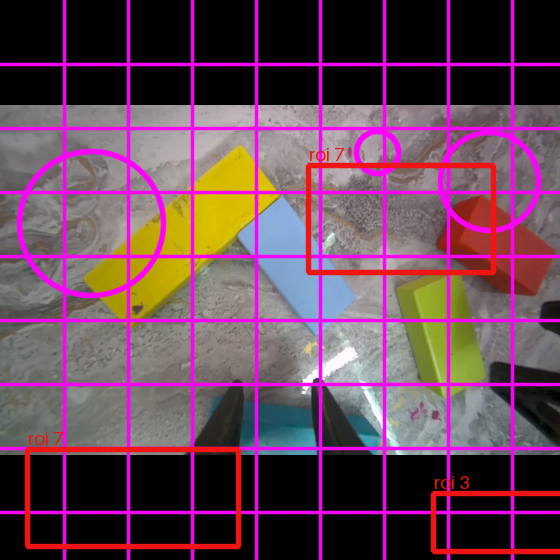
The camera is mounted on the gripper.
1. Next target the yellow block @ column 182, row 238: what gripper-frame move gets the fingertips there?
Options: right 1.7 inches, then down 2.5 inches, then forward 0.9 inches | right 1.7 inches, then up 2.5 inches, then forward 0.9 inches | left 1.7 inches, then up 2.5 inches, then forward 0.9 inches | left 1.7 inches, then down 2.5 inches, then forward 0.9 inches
left 1.7 inches, then up 2.5 inches, then forward 0.9 inches
